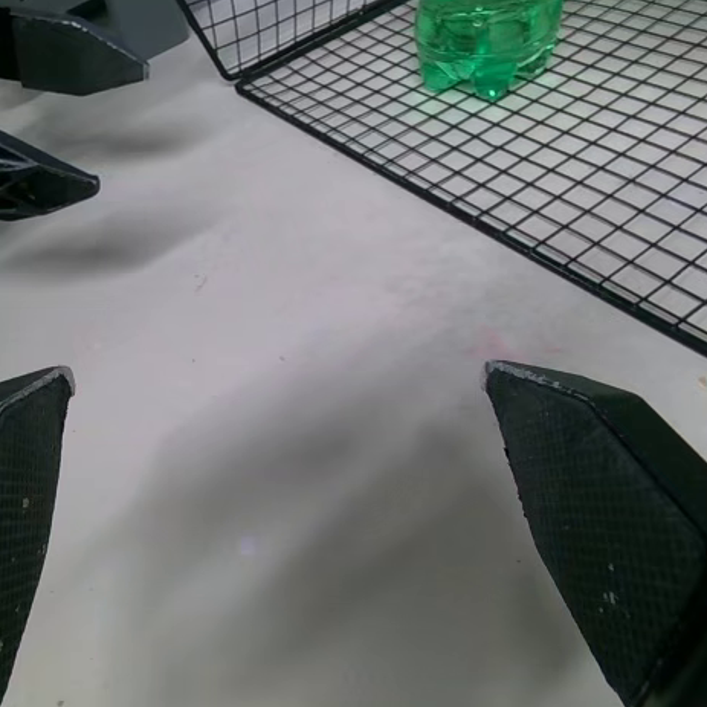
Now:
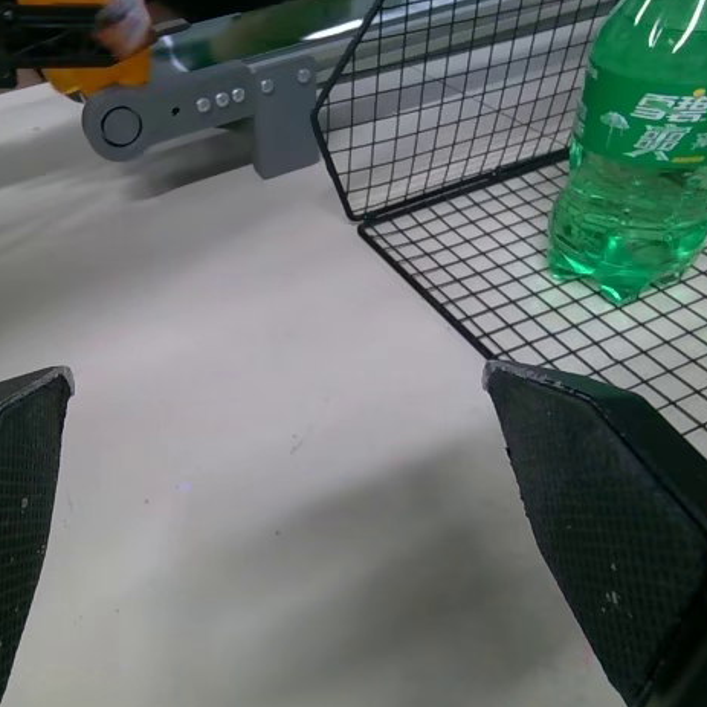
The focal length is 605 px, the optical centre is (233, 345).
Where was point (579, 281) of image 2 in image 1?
[454, 89]
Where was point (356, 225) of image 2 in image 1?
[233, 84]
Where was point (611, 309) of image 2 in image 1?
[486, 105]
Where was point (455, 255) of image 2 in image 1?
[333, 91]
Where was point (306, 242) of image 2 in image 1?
[185, 109]
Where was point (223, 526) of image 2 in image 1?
[139, 365]
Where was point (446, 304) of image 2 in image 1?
[329, 132]
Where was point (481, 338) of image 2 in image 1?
[367, 153]
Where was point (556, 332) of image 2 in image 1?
[437, 135]
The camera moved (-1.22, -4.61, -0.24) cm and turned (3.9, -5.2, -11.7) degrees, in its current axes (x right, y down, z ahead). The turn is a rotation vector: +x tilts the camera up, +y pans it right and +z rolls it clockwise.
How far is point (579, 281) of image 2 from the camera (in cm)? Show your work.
Match in image 1: (454, 89)
Lens distortion: small
Corrected for the turn = (454, 89) rotated by (-3.9, 5.2, 11.7) degrees = (557, 183)
Shift in y = 183 - 281 = -98 px
Pixels from centre = 183 - 345 = -162 px
Depth = (focal length * move down - pixels from centre * move ahead) / shift = (605 * (-4.61) - (-162) * (-0.24)) / (-98) = (-2789.05 - 38.88) / (-98) = -2827.93 / (-98) = 28.9 cm
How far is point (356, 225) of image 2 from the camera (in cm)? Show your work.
Match in image 1: (233, 84)
Lens distortion: small
Corrected for the turn = (233, 84) rotated by (-3.9, 5.2, 11.7) degrees = (335, 140)
Shift in y = 140 - 225 = -85 px
Pixels from centre = 140 - 345 = -205 px
Depth = (focal length * move down - pixels from centre * move ahead) / shift = (605 * (-4.61) - (-205) * (-0.24)) / (-85) = (-2789.05 - 49.2) / (-85) = -2838.25 / (-85) = 33.4 cm
